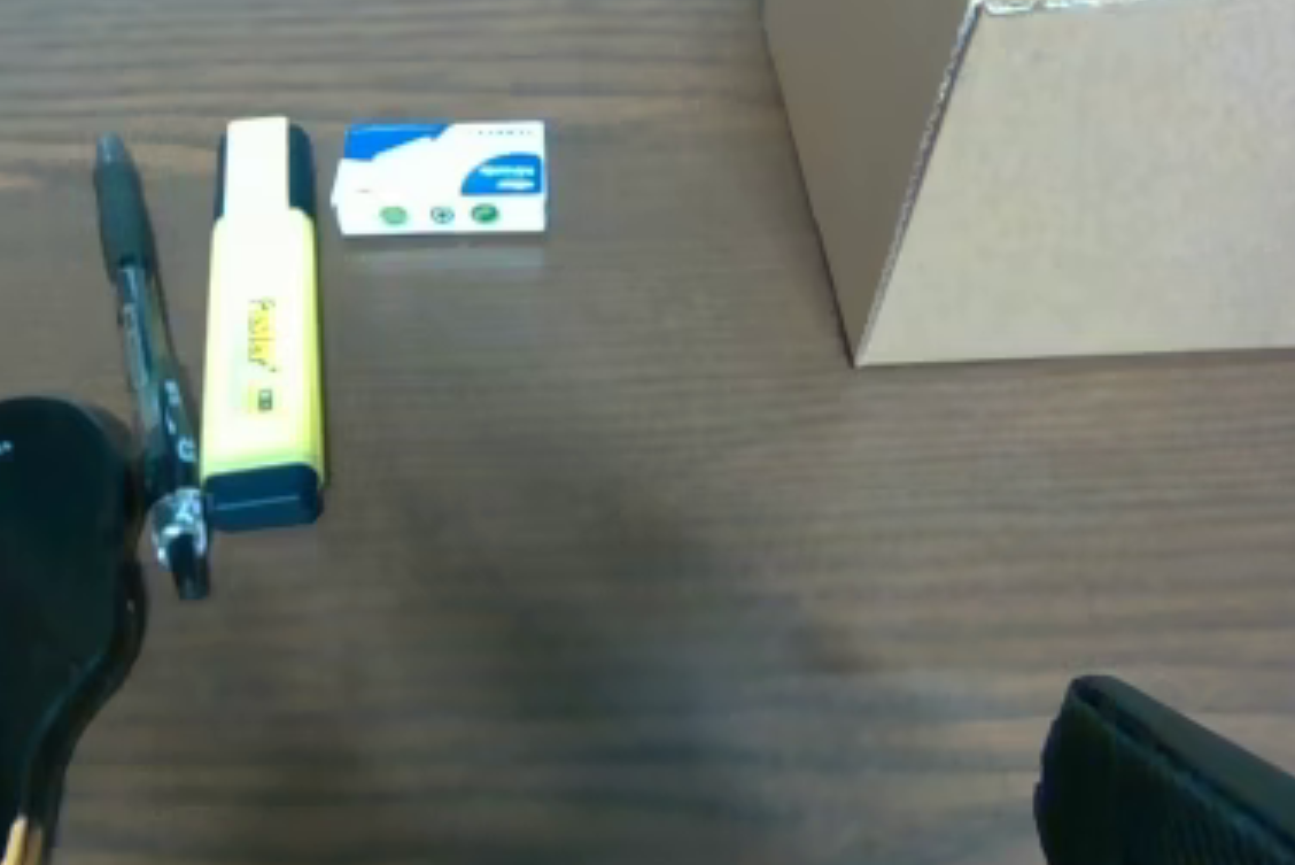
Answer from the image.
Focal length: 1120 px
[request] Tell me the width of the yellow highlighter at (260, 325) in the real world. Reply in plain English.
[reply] roughly 0.025 m
